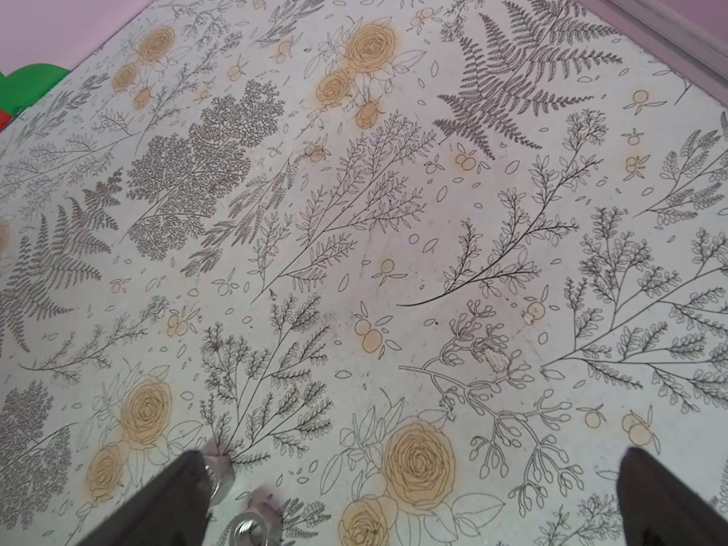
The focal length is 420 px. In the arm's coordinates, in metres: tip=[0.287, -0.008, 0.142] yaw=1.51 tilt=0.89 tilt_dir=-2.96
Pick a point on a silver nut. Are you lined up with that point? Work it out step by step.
Silver nut: at (255, 530)
Where the gripper would land, going straight down: (487, 450)
Gap right in the image ≈ -0.128 m
Gap up in the image ≈ -0.041 m
Image right, in the arm's axes = (cos(yaw), sin(yaw)) = (cos(1.51), sin(1.51)) = (0.061, 0.998)
Image up, in the arm's axes = (-sin(yaw), cos(yaw)) = (-0.998, 0.061)
Move = gap right · image right + gap up · image up = -0.128 · (0.061, 0.998) + (-0.041) · (-0.998, 0.061) = (0.033, -0.130) m
Goal = tip + move = (0.287, -0.008) + (0.033, -0.130) = (0.320, -0.138) m
Distance to move = √(0.033² + (-0.130)²) = 0.134 m
Lined up (within 0.02 m)? 0.134 ≥ 0.02, so no
